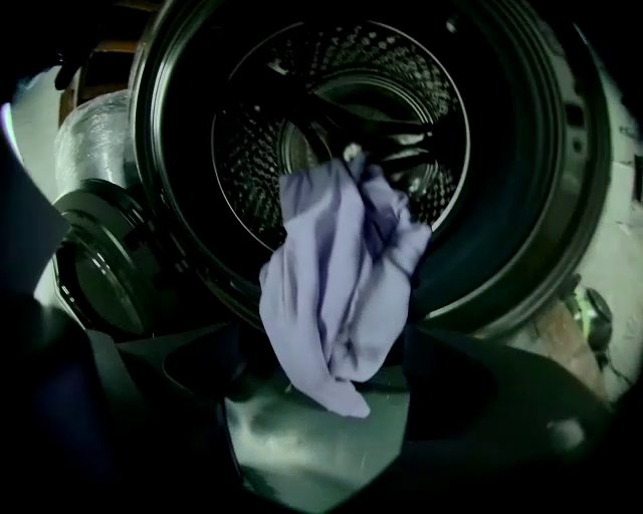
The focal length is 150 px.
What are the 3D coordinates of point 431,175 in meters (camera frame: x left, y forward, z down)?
(-0.333, 0.359, -0.238)

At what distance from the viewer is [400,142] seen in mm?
344

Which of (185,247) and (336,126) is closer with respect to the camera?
(185,247)

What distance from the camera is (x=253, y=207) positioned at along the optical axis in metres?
0.394

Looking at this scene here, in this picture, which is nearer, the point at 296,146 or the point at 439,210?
the point at 439,210

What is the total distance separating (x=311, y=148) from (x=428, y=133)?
0.352 m

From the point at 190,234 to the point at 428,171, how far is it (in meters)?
0.579

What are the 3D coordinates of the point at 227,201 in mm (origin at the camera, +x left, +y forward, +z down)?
(160, 233, -94)

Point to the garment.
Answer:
[332,291]

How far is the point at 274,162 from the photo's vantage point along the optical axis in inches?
17.79

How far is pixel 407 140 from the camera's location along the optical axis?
13.13 inches

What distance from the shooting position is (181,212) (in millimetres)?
157

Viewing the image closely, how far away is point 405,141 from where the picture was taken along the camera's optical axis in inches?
13.28

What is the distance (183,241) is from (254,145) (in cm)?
33.3

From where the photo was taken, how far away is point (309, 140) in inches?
16.54

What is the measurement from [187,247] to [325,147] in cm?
44.4

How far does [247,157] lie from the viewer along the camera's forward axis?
0.350m

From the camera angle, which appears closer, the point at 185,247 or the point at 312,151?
the point at 185,247

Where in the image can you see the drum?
(522,201)
